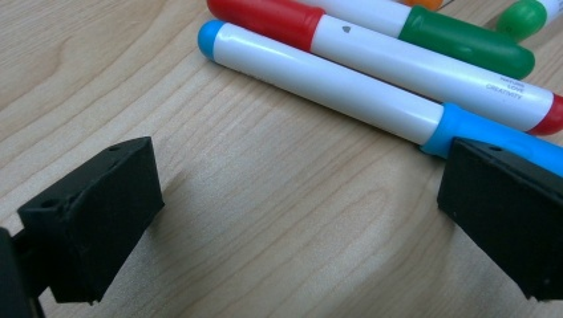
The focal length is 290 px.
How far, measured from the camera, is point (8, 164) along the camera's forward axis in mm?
100

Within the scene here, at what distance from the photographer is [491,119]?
0.100m

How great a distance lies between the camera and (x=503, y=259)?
2.52 inches

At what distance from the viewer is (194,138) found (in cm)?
10.5

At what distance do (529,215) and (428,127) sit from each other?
4.0 cm

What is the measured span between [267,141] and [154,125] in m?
0.042

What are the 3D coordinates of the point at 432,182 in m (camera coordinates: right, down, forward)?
(0.052, 0.008, 0.099)

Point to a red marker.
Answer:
(400, 60)

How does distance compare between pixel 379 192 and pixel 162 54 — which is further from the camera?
pixel 162 54

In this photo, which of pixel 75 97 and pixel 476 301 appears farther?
pixel 75 97

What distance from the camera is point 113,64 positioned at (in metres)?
0.116

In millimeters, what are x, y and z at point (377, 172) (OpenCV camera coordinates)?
(33, 5, 100)

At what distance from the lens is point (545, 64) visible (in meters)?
0.118

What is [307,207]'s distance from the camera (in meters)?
0.096

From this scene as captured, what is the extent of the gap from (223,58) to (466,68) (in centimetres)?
8.6

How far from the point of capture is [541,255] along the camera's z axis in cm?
5.6

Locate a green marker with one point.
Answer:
[457, 40]

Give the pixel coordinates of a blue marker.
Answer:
[332,86]

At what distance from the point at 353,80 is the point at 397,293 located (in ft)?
0.226
